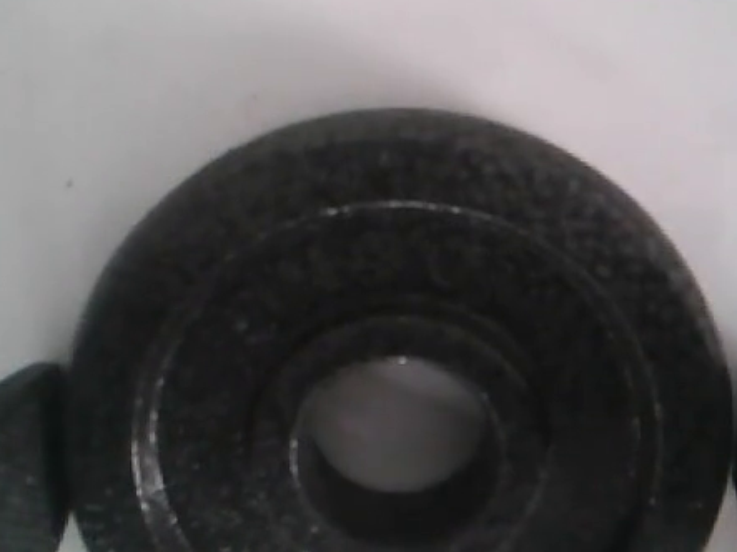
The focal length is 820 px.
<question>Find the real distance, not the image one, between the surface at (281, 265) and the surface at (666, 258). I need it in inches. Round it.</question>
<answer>They're about 2 in apart.</answer>
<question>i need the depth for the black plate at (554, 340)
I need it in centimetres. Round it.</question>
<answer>It's about 10 cm away.</answer>
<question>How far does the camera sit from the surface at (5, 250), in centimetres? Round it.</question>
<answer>About 12 cm.</answer>
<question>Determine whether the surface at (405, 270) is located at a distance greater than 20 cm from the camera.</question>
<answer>no</answer>
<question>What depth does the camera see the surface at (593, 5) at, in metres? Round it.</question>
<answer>That's 0.10 m.</answer>
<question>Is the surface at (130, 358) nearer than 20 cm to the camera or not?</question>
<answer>yes</answer>
